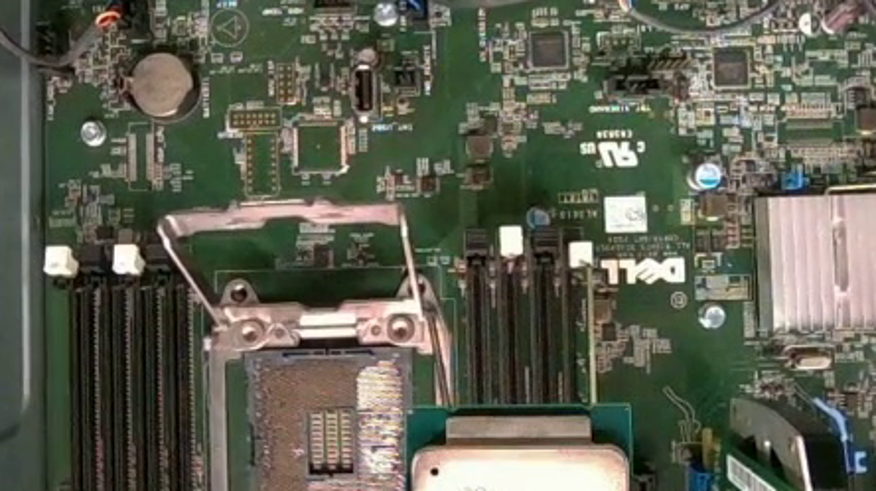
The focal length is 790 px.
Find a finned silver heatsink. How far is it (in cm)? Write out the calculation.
Location: (831, 253)
Edge pixels: (832, 196), (838, 328)
Size in pixels = √((838 - 832)² + (328 - 196)²) = 132 px
Actual size ≈ 4.0 cm
Depth = focal length · actual size / size in pixels = 790 · 4.0 / 132 = 23.9 cm
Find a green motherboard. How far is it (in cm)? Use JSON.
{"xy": [590, 125], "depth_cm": 24.9}
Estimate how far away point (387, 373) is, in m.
0.24
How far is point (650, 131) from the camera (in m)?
0.25
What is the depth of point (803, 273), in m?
0.23
